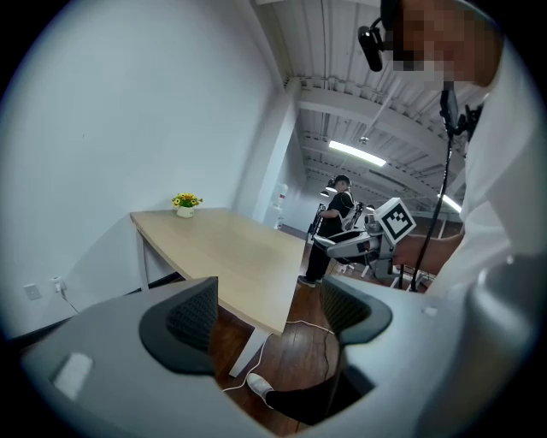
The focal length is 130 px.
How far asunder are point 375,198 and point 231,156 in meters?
4.929

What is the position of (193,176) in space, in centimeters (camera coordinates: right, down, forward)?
(-66.0, -33.9, 93.6)

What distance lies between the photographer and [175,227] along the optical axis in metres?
0.640

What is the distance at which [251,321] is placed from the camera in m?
0.317

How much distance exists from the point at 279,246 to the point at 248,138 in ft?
4.335

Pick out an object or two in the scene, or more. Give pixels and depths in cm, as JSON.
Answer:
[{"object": "table", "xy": [231, 248], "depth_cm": 65.9}]

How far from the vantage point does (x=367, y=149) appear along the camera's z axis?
99.20 inches

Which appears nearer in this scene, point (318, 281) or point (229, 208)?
point (229, 208)

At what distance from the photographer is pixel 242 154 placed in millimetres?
1432

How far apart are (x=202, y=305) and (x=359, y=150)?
2889 mm

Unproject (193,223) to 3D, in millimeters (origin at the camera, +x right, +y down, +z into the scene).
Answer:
(-527, 39, 768)

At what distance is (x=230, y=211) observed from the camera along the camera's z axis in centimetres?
138.2

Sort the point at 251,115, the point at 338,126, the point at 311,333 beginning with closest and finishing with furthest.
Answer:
the point at 311,333
the point at 251,115
the point at 338,126

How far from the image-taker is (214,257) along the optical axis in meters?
0.528

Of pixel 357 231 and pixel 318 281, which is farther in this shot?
pixel 318 281

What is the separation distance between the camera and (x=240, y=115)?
1121 millimetres

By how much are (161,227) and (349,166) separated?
4.668 meters

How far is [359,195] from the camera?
4104 millimetres
